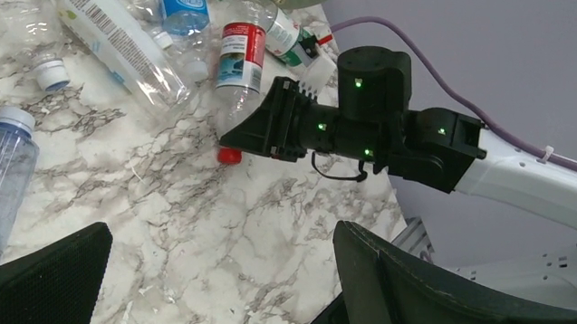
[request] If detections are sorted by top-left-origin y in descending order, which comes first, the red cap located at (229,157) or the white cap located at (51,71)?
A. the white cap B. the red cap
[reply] B. the red cap
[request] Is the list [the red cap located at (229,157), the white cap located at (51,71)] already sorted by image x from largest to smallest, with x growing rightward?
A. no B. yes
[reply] B. yes
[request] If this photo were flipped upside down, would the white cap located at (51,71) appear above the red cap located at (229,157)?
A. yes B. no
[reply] B. no
